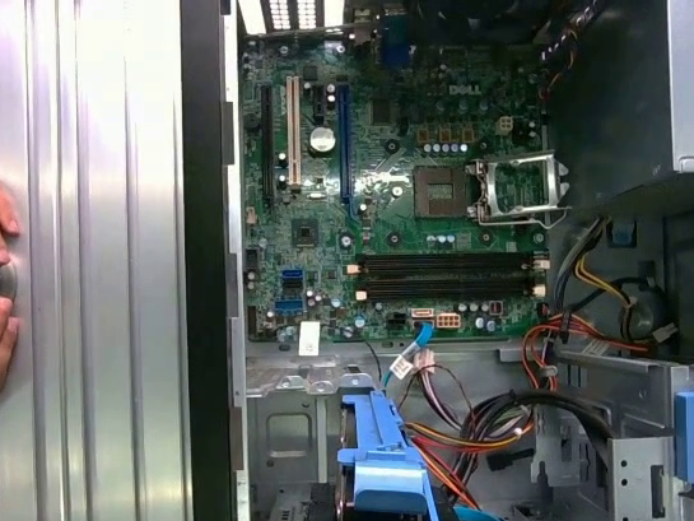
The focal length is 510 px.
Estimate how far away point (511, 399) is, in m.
0.368
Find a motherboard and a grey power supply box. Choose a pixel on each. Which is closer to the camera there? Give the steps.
Motherboard: at (368, 147), depth ≈ 40.3 cm
Grey power supply box: at (651, 108), depth ≈ 28.6 cm
Comparison: 28.6 < 40.3
Closer: grey power supply box
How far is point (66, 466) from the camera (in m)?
0.411
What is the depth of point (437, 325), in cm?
39.4
